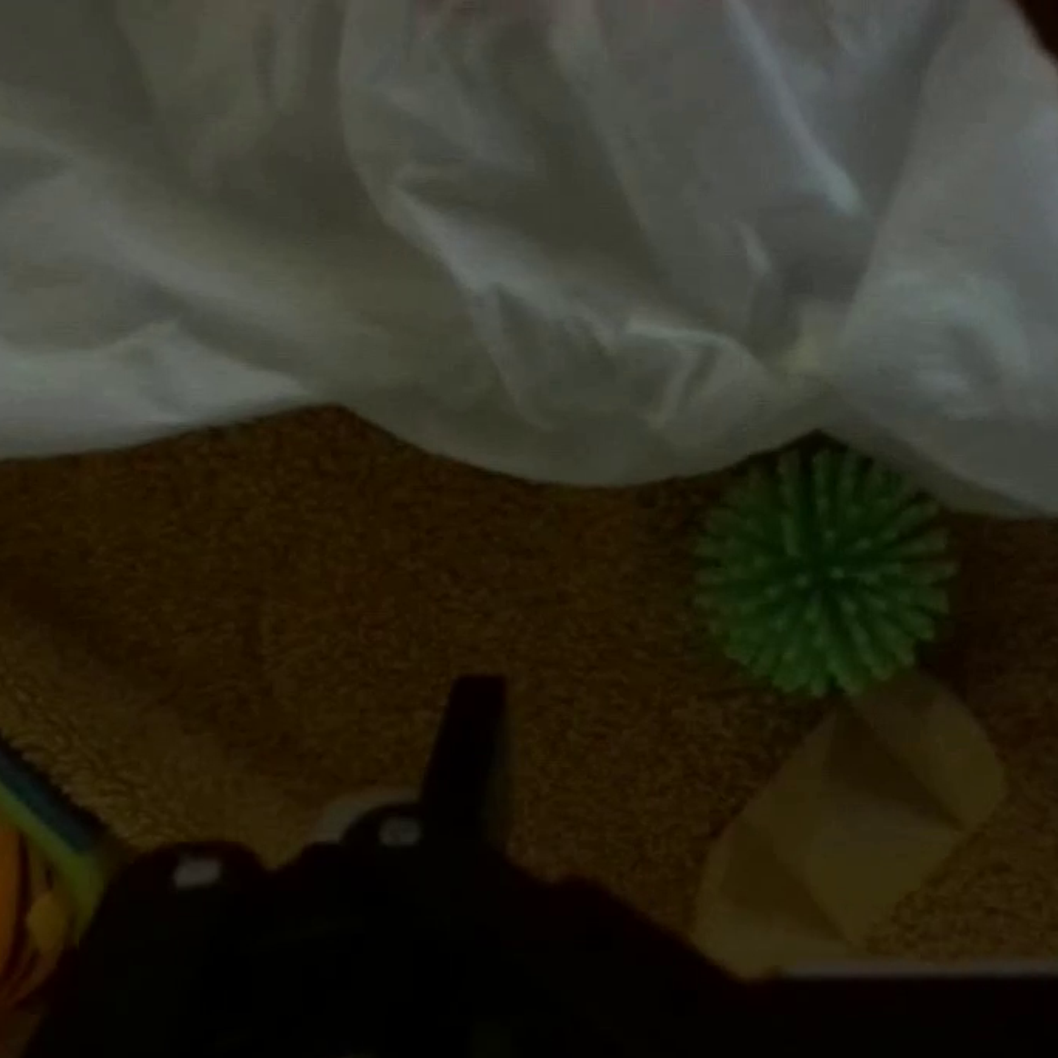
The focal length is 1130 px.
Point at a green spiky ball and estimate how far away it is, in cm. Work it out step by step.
Pixel: (828, 566)
Opposite edges: (732, 491), (914, 652)
Apparent span = √((914 - 732)² + (652 - 491)²) = 243 px
Actual span ≈ 3.6 cm
Distance = focal length × actual span / apparent span = 1130 × 3.6 / 243 = 16.7 cm
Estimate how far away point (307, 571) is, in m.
0.200
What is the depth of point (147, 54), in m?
0.124
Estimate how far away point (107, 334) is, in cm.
12.3
